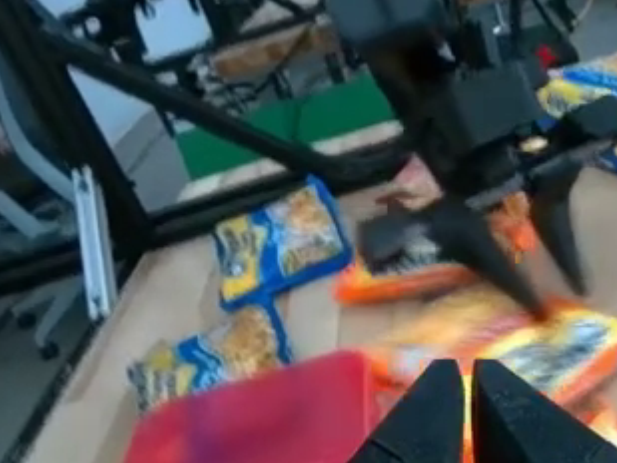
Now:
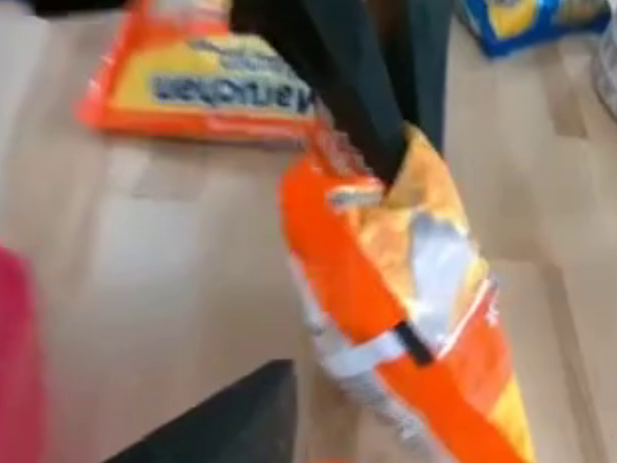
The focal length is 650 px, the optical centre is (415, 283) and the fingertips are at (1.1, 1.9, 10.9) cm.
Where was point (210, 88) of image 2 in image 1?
[399, 264]
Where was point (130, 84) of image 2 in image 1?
[360, 276]
